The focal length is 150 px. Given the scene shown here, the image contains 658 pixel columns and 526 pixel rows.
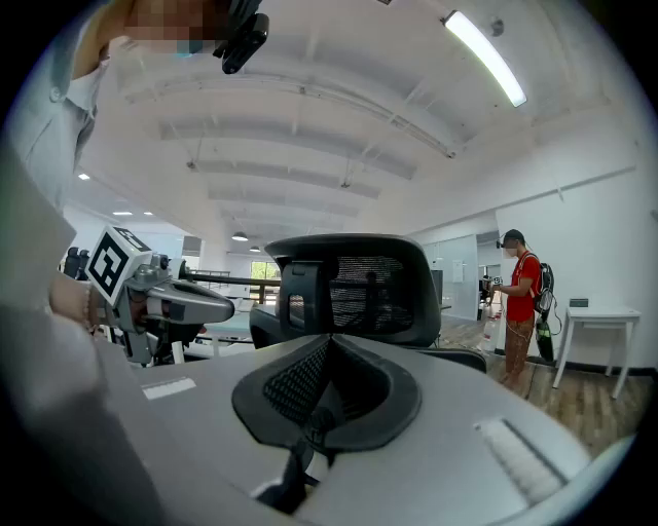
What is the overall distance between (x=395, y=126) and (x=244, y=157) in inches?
127.74

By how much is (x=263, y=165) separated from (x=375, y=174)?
9.204ft

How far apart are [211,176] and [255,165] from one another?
4.549ft

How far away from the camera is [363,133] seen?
2.41 meters

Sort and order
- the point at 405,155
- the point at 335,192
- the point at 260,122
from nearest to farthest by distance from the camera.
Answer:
the point at 260,122 → the point at 405,155 → the point at 335,192

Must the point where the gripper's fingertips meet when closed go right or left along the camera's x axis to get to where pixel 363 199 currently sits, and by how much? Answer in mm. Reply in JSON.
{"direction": "right", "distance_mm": 1034}

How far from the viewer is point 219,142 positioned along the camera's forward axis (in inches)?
94.41

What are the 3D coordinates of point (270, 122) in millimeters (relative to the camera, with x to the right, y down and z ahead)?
(-1080, -2542, 2180)

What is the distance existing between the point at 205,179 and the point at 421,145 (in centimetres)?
549.8

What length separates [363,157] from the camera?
2.97 m

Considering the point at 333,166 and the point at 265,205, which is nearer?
the point at 333,166

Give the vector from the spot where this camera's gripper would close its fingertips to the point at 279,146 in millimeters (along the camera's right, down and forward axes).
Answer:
(-1070, -2496, 2665)

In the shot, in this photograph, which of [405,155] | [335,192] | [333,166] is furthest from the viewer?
[335,192]

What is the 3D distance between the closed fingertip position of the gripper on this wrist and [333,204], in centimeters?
505.5

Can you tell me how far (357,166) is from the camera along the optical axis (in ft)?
10.82

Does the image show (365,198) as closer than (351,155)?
No

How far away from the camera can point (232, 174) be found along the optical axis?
10.985 ft

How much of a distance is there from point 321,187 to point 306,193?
1.670 ft

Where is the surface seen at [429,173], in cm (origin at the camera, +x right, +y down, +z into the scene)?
(232.3, -206.1, 297.6)

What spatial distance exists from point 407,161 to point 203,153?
4.71 meters

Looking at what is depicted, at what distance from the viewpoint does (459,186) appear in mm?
2461

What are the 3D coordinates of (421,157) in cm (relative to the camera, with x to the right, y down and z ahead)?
(198.9, -226.1, 272.9)

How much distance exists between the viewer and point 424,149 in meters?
2.50

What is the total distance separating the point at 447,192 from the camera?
268.1cm

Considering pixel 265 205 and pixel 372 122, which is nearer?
pixel 372 122

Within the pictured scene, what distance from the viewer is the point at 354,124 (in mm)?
2260
